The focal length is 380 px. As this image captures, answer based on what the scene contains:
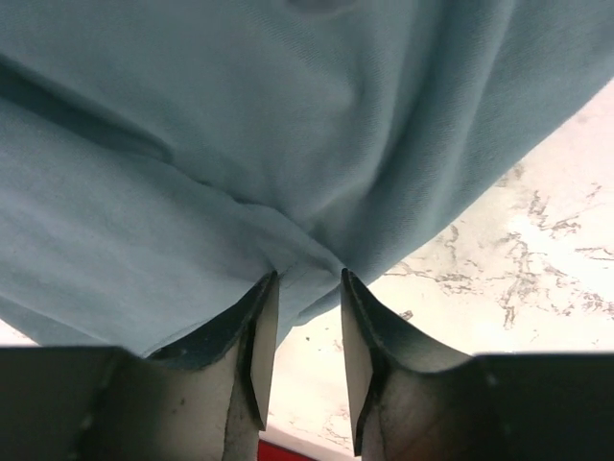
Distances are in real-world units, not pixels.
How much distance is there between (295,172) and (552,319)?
159 mm

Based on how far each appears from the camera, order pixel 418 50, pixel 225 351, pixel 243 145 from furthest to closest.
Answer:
pixel 243 145, pixel 418 50, pixel 225 351

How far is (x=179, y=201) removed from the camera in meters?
0.14

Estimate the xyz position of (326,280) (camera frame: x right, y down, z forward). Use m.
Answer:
(0.006, 0.021, 0.159)

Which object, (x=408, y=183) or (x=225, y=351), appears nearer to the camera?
(x=225, y=351)

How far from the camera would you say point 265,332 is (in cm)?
9.7

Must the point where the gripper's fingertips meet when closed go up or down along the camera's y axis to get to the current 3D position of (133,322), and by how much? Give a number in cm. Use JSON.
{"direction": "down", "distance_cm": 2.4}

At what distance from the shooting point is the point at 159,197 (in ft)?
0.44

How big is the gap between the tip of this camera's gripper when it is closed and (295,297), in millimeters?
19

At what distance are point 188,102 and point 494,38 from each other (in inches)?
3.78

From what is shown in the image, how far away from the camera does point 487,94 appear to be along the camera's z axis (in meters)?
0.12

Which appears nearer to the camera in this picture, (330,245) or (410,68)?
(410,68)

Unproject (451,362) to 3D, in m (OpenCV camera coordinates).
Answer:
(0.024, 0.023, 0.065)

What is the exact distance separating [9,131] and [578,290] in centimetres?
24.1

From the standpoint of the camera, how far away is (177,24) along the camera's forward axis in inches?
4.32

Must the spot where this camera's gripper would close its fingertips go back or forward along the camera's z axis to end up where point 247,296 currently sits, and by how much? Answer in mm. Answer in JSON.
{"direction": "back", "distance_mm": 35}

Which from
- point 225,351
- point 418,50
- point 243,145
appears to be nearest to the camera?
point 225,351

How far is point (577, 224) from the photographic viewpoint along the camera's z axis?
0.16 m

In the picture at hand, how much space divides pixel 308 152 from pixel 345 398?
19.3 centimetres

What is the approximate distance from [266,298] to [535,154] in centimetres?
11.5

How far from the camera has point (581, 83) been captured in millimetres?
111

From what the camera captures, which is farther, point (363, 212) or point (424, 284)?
point (424, 284)

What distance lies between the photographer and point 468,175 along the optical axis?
5.21 inches

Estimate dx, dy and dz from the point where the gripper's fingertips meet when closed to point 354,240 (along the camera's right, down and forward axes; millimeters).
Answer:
(18, -15, 1)

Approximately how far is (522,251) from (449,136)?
0.273 feet

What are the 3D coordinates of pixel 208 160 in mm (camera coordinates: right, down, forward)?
(-38, -26, 139)

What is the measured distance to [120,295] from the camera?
16.2 centimetres
